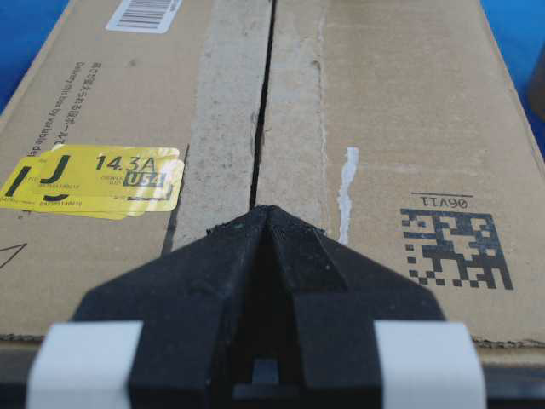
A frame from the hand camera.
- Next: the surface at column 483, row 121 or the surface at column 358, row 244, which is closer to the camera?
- Going with the surface at column 358, row 244.
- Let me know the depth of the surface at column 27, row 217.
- The depth is 19.0cm.
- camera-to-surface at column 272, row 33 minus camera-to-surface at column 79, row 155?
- 6.9cm farther.
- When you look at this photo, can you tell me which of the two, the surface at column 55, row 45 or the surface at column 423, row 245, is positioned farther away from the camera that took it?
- The surface at column 55, row 45 is further away.
